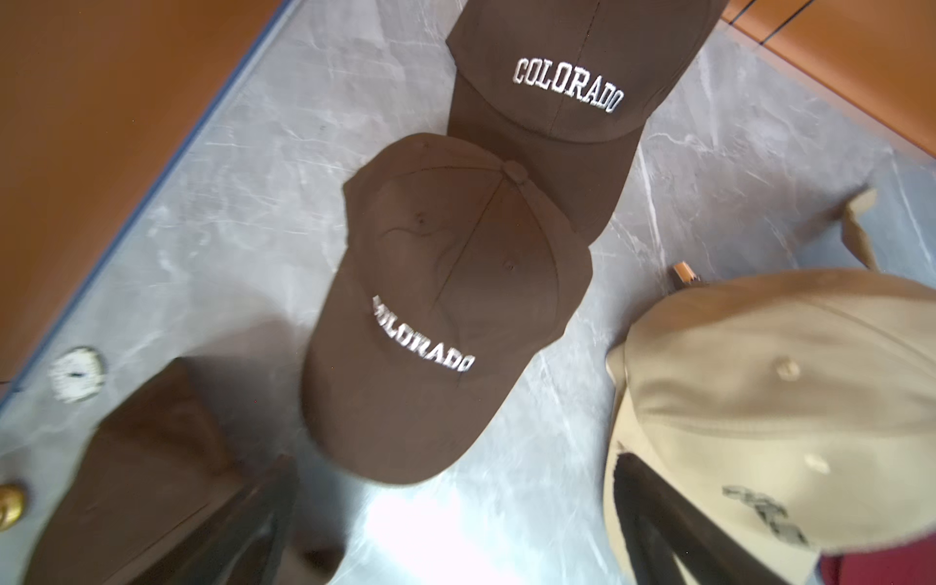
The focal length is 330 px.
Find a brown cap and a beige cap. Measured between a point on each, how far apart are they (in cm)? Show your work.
Brown cap: at (463, 277), depth ≈ 17.6 cm
Beige cap: at (778, 372), depth ≈ 17.5 cm
Difference across the image ≈ 17.5 cm
Depth difference = 17.6 - 17.5 = 0.1 cm
Total distance = sqrt(difference across the image^2 + depth difference^2) = sqrt(17.5^2 + 0.1^2) = 17.5 cm
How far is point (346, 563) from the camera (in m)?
0.258
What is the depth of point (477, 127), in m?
0.272
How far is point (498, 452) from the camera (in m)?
0.269
